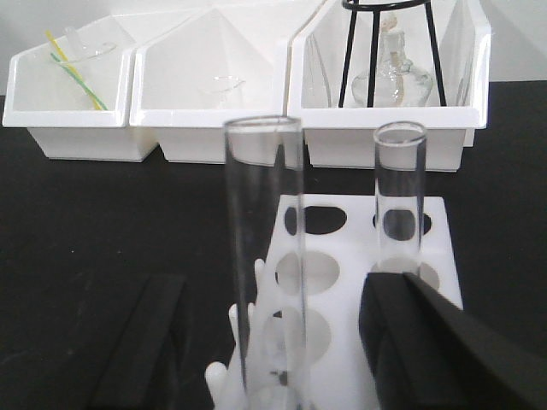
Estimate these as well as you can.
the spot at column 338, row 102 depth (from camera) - 49.6 centimeters.
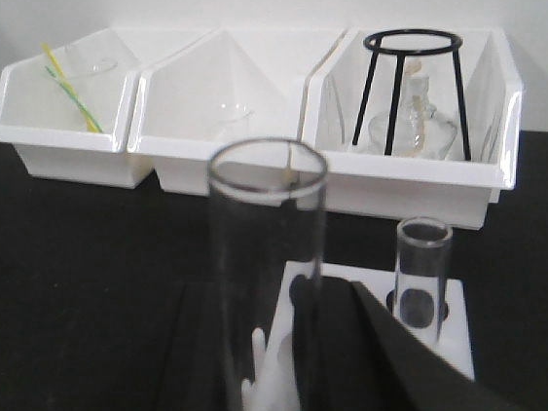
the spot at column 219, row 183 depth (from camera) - 8.5 centimeters.
